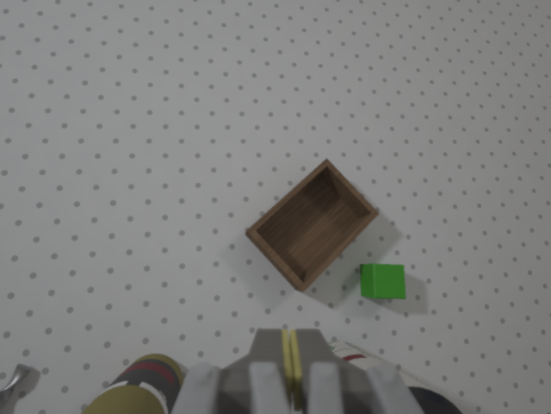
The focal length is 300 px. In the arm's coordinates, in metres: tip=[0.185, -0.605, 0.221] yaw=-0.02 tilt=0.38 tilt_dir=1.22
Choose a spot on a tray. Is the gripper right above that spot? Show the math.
Tray: at (312, 225)
Where the gripper would land: (251, 298)
Error right in the picture ≈ 0.052 m
Error up in the picture ≈ 0.063 m
Picture right, in the arm's axes = (cos(yaw), sin(yaw)) = (cos(-0.02), sin(-0.02)) = (1.000, -0.020)
Picture up, in the arm's axes = (-sin(yaw), cos(yaw)) = (0.020, 1.000)
Move = error right * picture right + error up * picture up = 0.052 * (1.000, -0.020) + 0.063 * (0.020, 1.000) = (0.053, 0.062) m
New position = tip + move = (0.185, -0.605) + (0.053, 0.062) = (0.238, -0.543) m
Distance to move = sqrt(0.053^2 + 0.062^2) = 0.082 m
Lined up (within 0.02 m)? 0.082 >= 0.02, so no
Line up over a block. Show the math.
Block: at (382, 281)
Where the gripper would land: (251, 298)
Error right in the picture ≈ 0.104 m
Error up in the picture ≈ 0.015 m
Picture right, in the arm's axes = (cos(yaw), sin(yaw)) = (cos(-0.02), sin(-0.02)) = (1.000, -0.020)
Picture up, in the arm's axes = (-sin(yaw), cos(yaw)) = (0.020, 1.000)
Move = error right * picture right + error up * picture up = 0.104 * (1.000, -0.020) + 0.015 * (0.020, 1.000) = (0.104, 0.013) m
New position = tip + move = (0.185, -0.605) + (0.104, 0.013) = (0.289, -0.592) m
Distance to move = sqrt(0.104^2 + 0.013^2) = 0.105 m
Lined up already (within 0.02 m)? 0.105 >= 0.02, so no
